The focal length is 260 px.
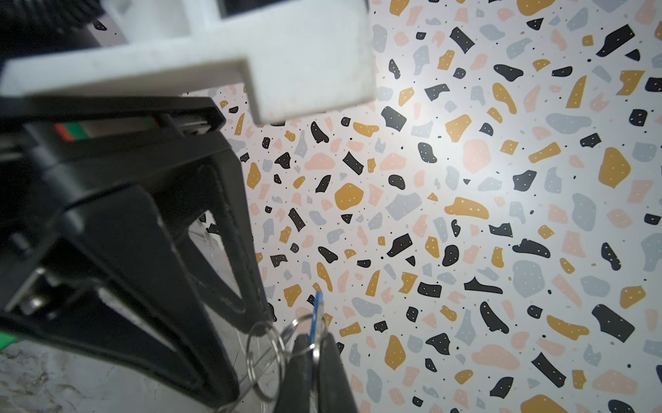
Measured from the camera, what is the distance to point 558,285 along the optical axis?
49.0 cm

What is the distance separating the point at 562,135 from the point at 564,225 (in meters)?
0.153

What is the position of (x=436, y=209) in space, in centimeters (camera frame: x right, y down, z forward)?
(21.5, 0.5, 54.7)

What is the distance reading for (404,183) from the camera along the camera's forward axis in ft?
1.849

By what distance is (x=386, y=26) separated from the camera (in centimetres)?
57.9

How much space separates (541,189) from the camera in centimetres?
50.4

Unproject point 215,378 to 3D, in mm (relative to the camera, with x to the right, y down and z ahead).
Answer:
(-41, 56, 89)

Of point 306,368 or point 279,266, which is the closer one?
point 306,368

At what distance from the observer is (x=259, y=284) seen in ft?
0.385

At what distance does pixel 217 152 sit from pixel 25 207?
0.059m

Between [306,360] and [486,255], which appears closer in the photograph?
[306,360]

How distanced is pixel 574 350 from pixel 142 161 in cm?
66.9

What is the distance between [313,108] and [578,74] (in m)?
0.660

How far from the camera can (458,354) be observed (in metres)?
0.528

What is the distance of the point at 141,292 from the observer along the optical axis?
0.067 meters

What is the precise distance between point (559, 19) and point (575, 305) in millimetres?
485

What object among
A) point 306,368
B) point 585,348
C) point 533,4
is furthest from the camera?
point 533,4

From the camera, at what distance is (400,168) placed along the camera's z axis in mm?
566

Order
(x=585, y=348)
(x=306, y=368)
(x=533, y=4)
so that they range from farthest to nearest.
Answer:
1. (x=533, y=4)
2. (x=585, y=348)
3. (x=306, y=368)

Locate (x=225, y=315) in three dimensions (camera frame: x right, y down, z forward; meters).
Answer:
(-0.052, 0.050, 0.125)

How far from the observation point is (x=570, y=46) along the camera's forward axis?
0.495m

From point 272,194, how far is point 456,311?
1.532ft

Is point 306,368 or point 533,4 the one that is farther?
point 533,4
